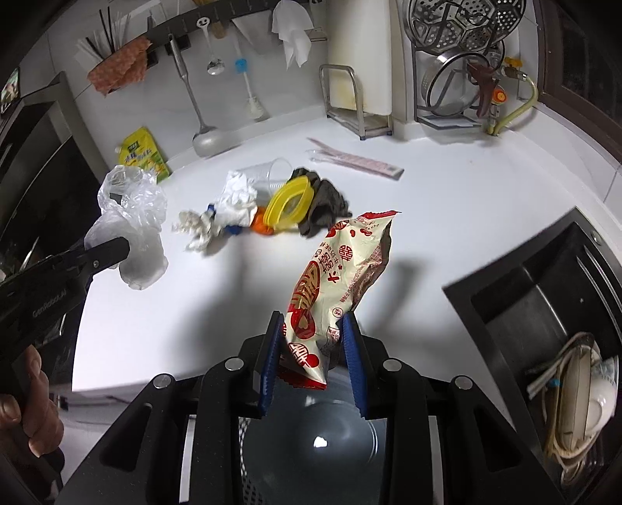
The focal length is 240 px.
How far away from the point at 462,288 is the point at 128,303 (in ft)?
1.496

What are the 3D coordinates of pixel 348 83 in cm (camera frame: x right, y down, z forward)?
(7.8, -38.9, 40.0)

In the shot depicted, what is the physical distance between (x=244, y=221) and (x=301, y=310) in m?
0.224

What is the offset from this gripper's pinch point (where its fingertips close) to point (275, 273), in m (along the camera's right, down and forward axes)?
(-0.044, -0.027, 0.146)

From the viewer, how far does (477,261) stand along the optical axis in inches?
9.20

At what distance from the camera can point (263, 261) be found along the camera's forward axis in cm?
29.0

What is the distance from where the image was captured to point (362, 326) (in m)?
0.218

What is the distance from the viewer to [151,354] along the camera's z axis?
232 mm

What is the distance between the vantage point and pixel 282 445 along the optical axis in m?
0.159

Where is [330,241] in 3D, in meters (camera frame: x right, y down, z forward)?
(0.010, -0.013, 0.133)

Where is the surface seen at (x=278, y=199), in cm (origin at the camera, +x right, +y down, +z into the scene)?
(-4.6, -9.0, 31.6)

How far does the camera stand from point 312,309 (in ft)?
0.378

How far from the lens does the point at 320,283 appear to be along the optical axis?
0.401ft

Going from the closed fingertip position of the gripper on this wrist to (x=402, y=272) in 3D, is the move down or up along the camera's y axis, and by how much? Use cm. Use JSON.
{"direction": "up", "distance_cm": 2.9}

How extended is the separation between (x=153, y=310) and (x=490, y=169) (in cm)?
61.9

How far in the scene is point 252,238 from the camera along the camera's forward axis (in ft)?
1.049

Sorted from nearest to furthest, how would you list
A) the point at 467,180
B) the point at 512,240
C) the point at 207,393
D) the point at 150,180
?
the point at 207,393 → the point at 150,180 → the point at 512,240 → the point at 467,180

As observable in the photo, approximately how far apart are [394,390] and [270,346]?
0.050 meters

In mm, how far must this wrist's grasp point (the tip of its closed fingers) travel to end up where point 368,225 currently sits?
67

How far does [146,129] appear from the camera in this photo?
0.454 metres

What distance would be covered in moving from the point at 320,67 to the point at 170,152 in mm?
467

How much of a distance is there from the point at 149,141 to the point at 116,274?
1.280ft

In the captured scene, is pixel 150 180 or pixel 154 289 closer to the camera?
pixel 150 180

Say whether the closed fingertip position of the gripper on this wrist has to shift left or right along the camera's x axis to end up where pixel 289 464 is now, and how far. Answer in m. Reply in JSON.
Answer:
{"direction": "left", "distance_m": 0.020}

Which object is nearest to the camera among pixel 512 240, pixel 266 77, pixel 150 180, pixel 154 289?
pixel 150 180

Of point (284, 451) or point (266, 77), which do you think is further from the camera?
point (266, 77)

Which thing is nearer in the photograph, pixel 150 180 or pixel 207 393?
pixel 207 393
